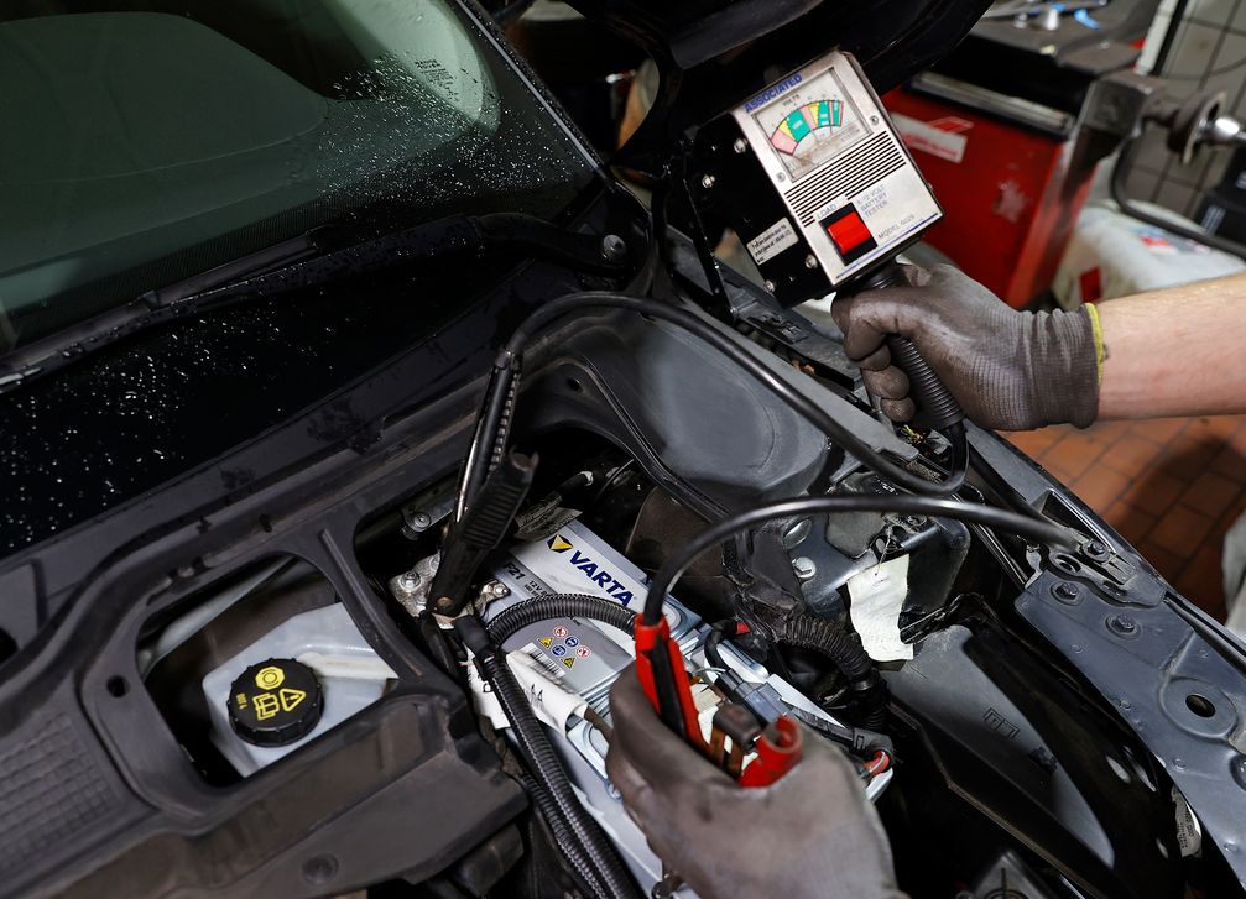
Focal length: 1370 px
Measure the straight-line distance from the red battery clamp at 687,720 to the rubber hose at 559,610. Use m.
Looks like 0.192 meters.
I need the actual distance from the point at 420,120 to the point at 438,137, not the on-screen one. Use m.
They're about 0.027 meters apart.
Work out how far the red battery clamp is from the camera's viewpoint. Use m.
Somewhere near 0.966 meters.
how far away is the rubber hose at 559,610 from the camera in this shot
Use m.
I'd say 1.121 meters.
Determine whether the point at 438,137 is positioned at a distance of less than 2 meters from the camera.
Yes.
Judge whether the point at 359,402 lies more than 2.2 meters away from the camera.
No.
